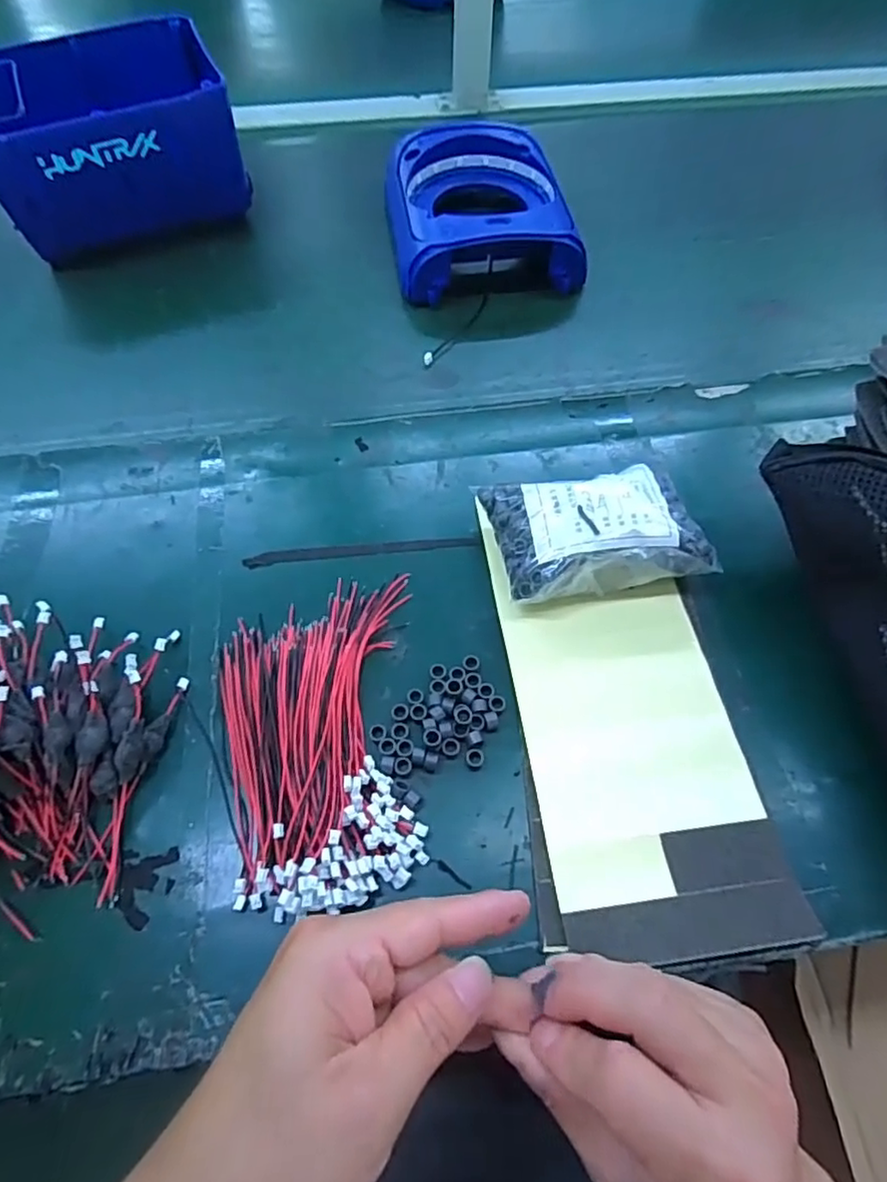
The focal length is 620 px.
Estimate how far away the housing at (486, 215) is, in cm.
61.2
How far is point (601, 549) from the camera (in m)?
0.377
